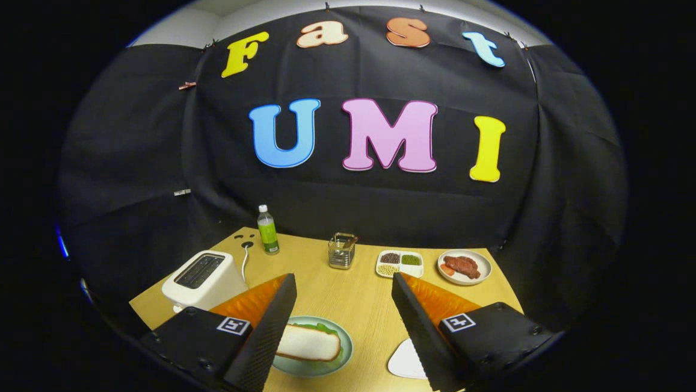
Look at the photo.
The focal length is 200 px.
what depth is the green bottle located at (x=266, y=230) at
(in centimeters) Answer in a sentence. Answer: The green bottle located at (x=266, y=230) is at a depth of 63.6 centimeters.
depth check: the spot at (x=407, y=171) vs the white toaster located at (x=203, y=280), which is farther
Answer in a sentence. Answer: Between the spot at (x=407, y=171) and the white toaster located at (x=203, y=280), the object deeper in the scene is the spot at (x=407, y=171).
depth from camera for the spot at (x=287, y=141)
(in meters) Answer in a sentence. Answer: From where the picture was taken, the spot at (x=287, y=141) is about 0.733 meters away.
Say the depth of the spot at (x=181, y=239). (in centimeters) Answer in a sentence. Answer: The estimated depth of the spot at (x=181, y=239) from the camera is 74.5 centimeters.
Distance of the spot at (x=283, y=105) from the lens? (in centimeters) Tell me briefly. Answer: The depth of the spot at (x=283, y=105) is 69.3 centimeters.
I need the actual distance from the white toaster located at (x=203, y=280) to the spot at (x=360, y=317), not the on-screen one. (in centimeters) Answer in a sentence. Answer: The estimated distance from the spot at (x=360, y=317) to the white toaster located at (x=203, y=280) is 37.0 centimeters.
